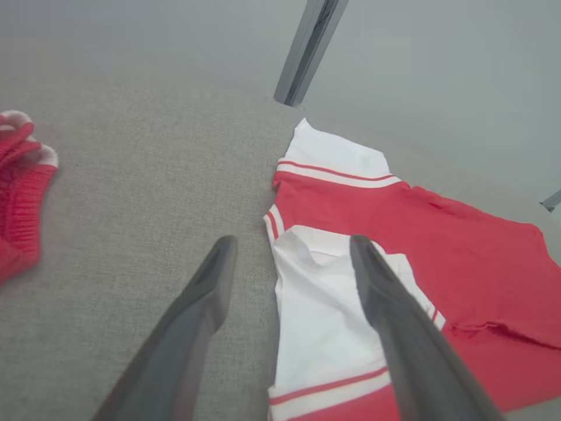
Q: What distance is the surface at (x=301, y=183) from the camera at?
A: Around 26.4 centimeters.
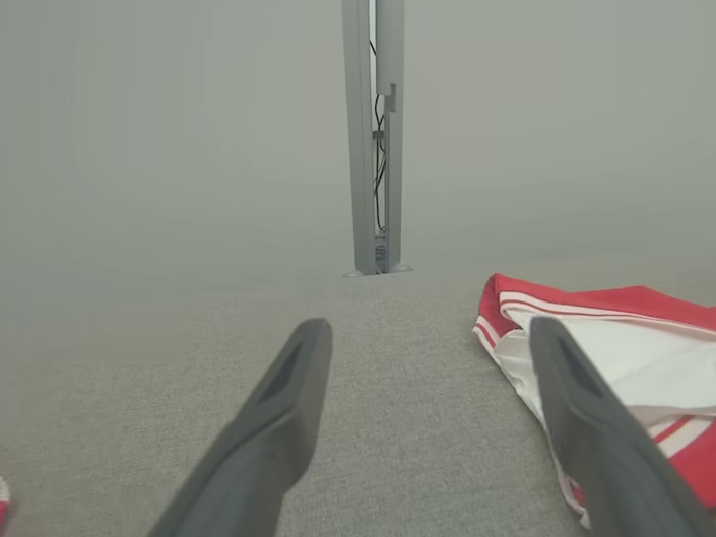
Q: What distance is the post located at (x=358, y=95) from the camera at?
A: Around 65.6 centimeters.
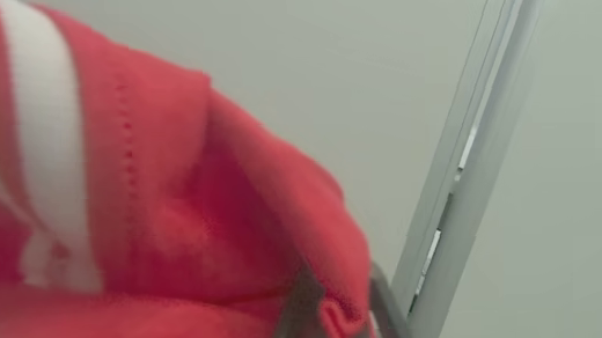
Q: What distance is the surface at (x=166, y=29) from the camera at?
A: Around 57.8 centimeters.
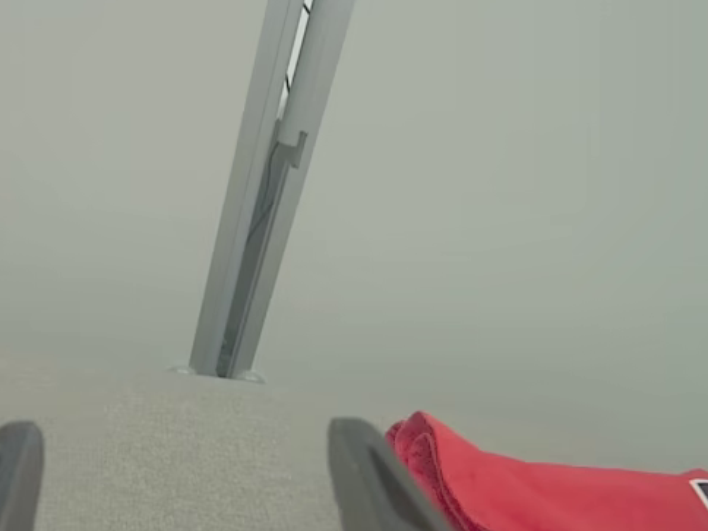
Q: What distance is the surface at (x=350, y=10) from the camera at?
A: Around 69.9 centimeters.
